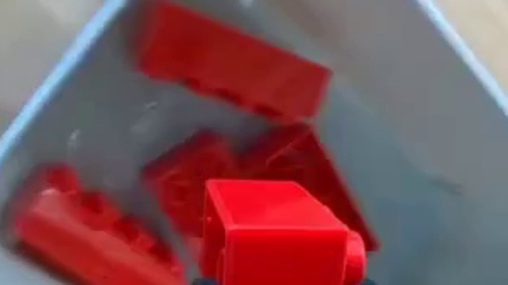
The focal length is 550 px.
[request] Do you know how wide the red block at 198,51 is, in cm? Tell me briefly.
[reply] The red block at 198,51 is approximately 2.3 cm in width.
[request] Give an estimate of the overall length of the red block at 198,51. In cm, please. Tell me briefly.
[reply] The maximum extent of the red block at 198,51 is roughly 6.7 cm.
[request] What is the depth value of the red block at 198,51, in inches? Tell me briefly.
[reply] In this image, the depth of the red block at 198,51 is roughly 7.1 in.
